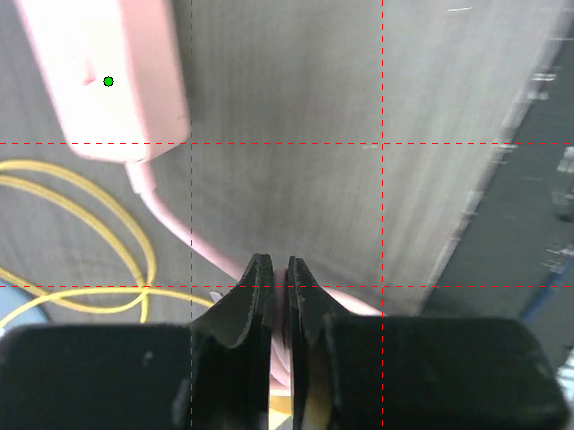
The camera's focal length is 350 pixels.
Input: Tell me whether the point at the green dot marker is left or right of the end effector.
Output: left
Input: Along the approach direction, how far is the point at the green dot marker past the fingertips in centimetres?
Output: 4.1
